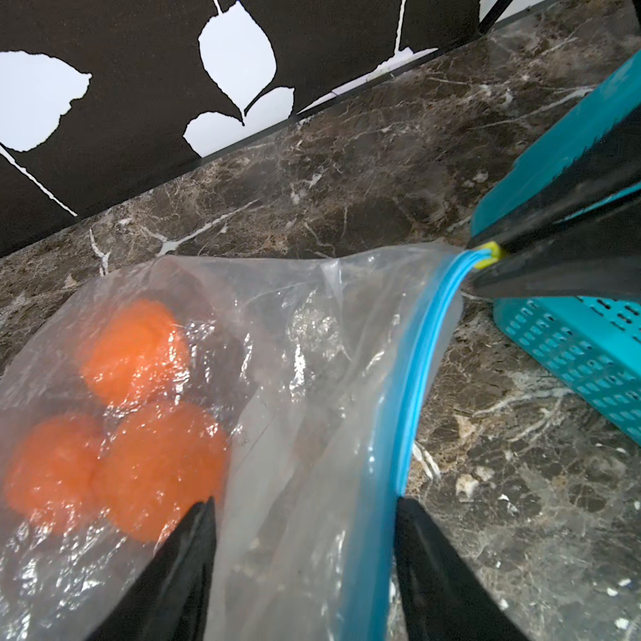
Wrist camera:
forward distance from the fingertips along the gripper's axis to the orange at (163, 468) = 9.6 centimetres.
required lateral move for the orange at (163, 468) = Left.
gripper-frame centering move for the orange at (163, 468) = Left by 8.4 centimetres, then down by 9.4 centimetres.
